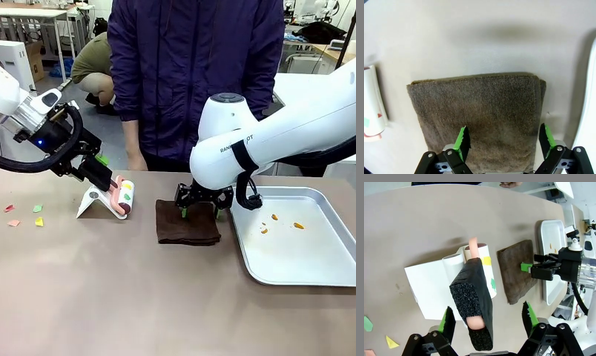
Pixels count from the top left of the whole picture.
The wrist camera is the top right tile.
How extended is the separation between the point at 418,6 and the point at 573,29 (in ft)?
0.600

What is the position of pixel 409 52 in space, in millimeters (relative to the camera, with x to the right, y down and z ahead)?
(-90, -50, 152)

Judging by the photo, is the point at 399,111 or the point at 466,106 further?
the point at 399,111

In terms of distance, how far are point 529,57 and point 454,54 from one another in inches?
3.12

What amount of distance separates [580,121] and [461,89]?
14.7 cm

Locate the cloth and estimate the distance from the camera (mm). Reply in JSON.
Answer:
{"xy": [479, 101], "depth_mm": 139}

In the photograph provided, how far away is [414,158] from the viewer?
0.214 m

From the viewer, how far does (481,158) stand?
16.2cm

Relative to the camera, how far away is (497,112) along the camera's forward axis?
0.139 metres

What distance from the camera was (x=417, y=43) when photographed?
0.146 meters

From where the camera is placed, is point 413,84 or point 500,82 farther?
point 413,84

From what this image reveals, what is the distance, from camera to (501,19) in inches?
4.68

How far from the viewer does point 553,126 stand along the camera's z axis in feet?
0.450

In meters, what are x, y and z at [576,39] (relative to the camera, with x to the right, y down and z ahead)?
(0.104, -0.055, 0.105)

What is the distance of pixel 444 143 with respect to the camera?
6.69 inches

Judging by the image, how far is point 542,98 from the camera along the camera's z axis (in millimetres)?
130

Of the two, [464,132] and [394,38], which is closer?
[464,132]

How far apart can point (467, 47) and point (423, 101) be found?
0.086 m
